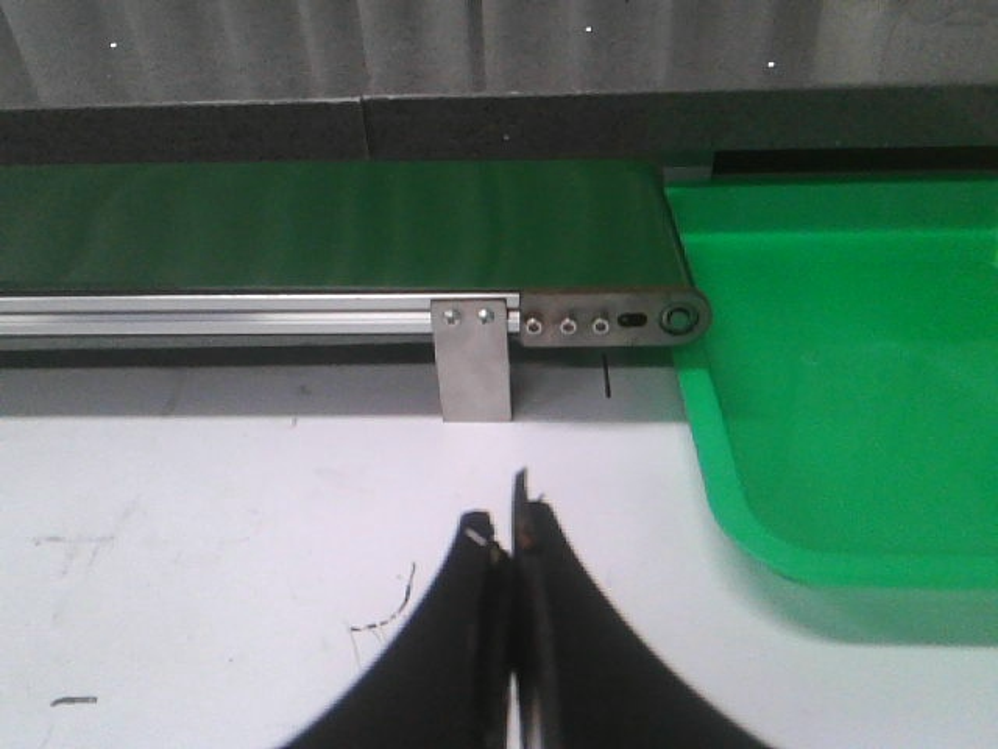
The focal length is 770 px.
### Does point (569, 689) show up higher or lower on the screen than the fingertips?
lower

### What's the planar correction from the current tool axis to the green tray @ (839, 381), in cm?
right by 16.6 cm, down by 7.5 cm

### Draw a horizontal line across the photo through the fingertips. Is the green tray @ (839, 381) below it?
no

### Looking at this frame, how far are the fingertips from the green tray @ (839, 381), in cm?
31.5 cm

